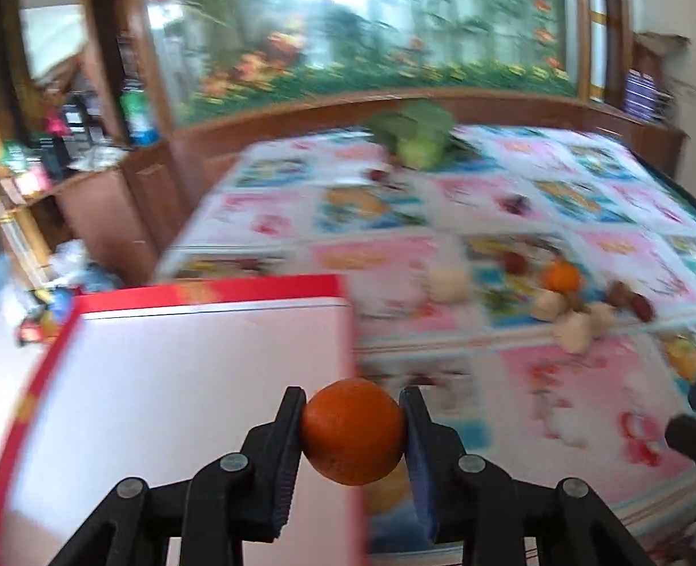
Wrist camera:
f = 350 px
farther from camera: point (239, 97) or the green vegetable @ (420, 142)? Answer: point (239, 97)
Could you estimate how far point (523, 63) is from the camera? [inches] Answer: 42 inches
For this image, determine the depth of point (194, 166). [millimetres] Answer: 1229 millimetres
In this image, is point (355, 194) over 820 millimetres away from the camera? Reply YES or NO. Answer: NO
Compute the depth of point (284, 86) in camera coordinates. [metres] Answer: 1.13 metres
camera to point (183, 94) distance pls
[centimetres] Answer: 112 centimetres
